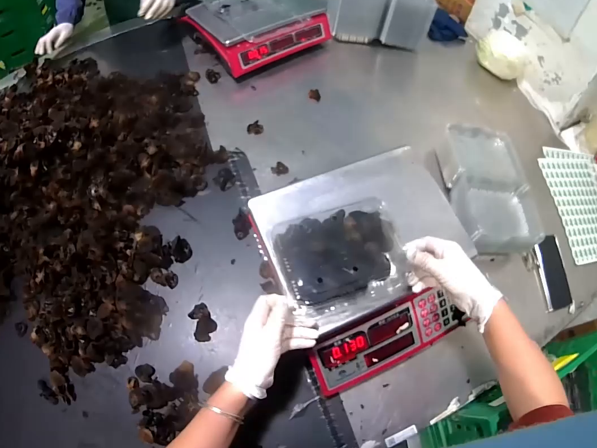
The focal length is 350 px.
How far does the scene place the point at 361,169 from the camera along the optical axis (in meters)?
0.540

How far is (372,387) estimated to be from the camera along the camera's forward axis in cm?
49.3

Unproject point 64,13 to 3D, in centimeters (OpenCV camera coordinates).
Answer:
(-71.0, -65.5, 73.8)

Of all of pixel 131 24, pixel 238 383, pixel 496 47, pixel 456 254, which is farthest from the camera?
pixel 131 24

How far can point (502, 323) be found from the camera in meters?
0.342

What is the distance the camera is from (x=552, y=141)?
0.758 meters

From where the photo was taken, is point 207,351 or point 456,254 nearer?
point 456,254

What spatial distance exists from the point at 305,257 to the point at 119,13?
0.961m

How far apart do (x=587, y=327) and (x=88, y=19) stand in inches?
132.13

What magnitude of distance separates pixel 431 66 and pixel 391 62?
0.123 meters

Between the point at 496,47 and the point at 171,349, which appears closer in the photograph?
the point at 171,349

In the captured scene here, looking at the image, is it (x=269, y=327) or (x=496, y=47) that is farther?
(x=496, y=47)

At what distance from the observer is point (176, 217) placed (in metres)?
0.604

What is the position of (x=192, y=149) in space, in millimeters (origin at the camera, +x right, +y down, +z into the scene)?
(-199, -142, 627)

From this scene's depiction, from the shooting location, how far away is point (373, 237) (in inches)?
17.74

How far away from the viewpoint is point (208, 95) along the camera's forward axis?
720 millimetres

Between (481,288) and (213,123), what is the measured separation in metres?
0.582

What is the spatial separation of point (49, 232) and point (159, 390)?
0.337 metres

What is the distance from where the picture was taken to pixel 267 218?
0.484 meters

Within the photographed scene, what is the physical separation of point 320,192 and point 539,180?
59.7cm

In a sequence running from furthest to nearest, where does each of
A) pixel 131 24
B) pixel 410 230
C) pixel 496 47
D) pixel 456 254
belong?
1. pixel 131 24
2. pixel 496 47
3. pixel 410 230
4. pixel 456 254

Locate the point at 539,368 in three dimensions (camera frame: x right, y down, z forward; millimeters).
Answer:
(277, 162, 301)

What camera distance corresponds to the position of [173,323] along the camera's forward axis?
1.693 ft
